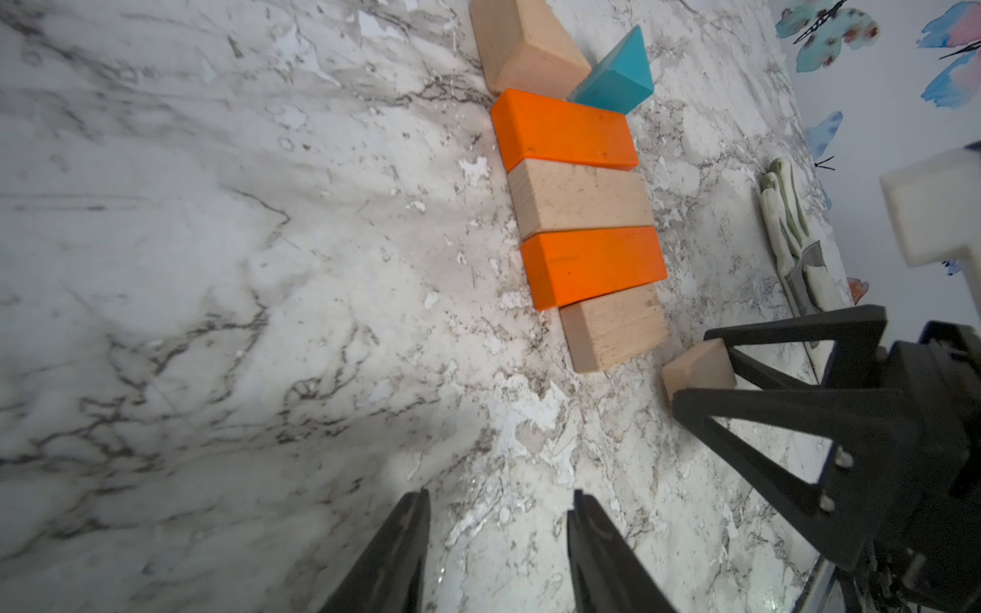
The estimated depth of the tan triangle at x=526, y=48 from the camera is 14 cm.
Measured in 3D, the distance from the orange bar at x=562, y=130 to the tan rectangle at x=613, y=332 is 9 cm.
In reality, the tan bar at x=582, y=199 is 3 cm wide.
